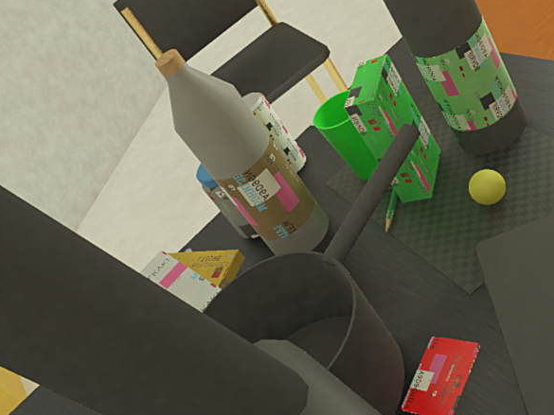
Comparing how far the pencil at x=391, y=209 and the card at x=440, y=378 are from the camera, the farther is the pencil.
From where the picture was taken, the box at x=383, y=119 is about 82.8 centimetres away.
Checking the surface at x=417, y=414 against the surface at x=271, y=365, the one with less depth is the surface at x=271, y=365.
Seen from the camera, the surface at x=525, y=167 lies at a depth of 85.2 centimetres.
